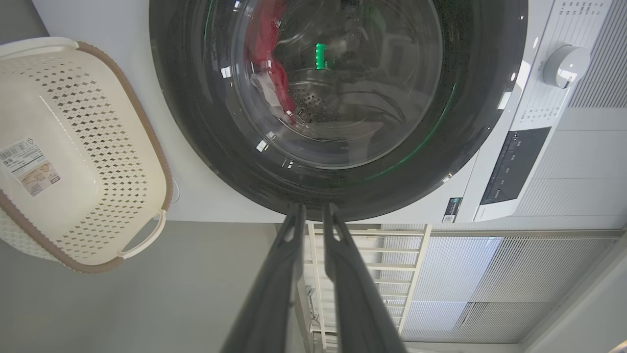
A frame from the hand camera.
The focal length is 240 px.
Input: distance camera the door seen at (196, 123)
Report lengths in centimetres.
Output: 39.6
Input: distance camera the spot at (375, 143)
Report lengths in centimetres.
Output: 43.0
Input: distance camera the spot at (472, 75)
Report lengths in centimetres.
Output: 32.3
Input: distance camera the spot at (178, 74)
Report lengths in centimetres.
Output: 36.0
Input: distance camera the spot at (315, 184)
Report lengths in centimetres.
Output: 44.8
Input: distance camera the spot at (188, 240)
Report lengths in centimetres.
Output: 77.5
